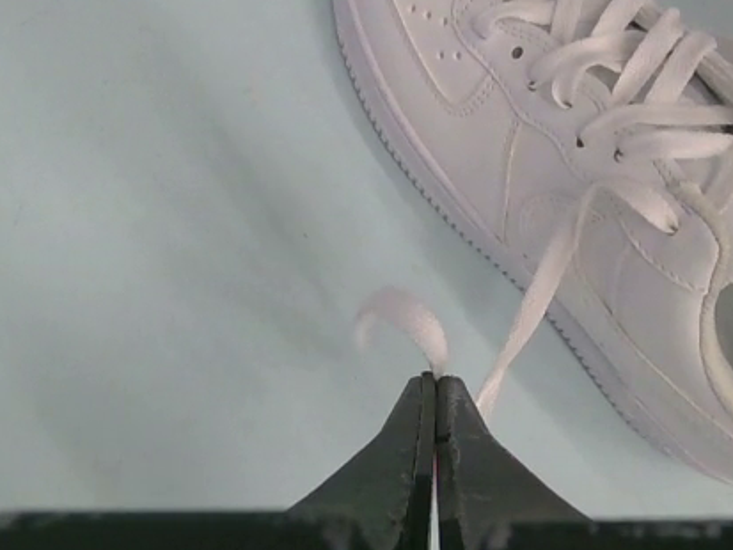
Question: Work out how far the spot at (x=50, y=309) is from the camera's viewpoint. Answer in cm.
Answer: 28.6 centimetres

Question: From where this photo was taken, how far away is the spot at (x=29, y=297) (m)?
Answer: 0.286 metres

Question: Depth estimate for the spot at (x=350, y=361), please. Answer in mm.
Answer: 284 millimetres

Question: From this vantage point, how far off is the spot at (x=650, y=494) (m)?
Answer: 0.279 metres

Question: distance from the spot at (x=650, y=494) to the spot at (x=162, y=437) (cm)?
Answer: 20.3 centimetres

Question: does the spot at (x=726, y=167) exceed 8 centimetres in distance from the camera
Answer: yes

